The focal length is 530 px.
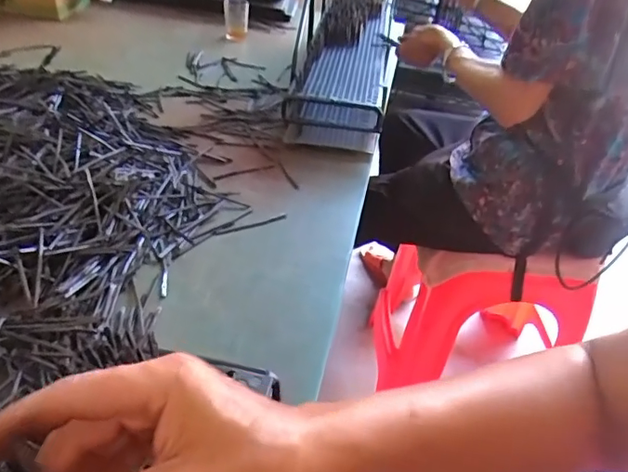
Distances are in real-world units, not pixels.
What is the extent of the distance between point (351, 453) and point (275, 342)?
0.951 ft

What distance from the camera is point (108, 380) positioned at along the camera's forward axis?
214 millimetres

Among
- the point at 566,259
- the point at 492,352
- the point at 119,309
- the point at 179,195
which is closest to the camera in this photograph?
the point at 119,309

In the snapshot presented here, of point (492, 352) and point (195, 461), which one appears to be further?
point (492, 352)

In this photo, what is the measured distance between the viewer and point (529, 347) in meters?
1.365

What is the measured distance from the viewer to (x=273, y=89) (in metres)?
0.999

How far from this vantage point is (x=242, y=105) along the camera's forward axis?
3.092ft

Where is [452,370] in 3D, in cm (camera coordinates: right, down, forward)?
(35.3, 34.1, 132.7)

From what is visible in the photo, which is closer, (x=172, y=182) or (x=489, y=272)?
(x=172, y=182)

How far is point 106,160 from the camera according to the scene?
0.673 m

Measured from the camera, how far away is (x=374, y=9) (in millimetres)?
1142

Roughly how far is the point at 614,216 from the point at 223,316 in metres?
0.601

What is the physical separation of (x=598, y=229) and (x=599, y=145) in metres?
0.148

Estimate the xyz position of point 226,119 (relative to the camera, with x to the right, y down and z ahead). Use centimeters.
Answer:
(-14.7, -19.6, 89.8)

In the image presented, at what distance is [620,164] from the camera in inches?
31.07

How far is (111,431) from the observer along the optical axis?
0.742 feet

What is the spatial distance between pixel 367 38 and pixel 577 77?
1.585ft

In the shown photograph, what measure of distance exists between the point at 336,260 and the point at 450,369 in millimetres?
836

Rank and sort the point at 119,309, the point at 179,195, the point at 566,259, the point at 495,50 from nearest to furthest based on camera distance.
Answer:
the point at 119,309 < the point at 179,195 < the point at 566,259 < the point at 495,50

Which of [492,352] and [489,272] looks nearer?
[489,272]

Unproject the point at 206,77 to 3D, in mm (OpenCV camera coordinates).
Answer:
(-209, -309, 1046)

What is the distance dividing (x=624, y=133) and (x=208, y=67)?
0.764 metres

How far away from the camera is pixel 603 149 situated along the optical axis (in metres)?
0.734
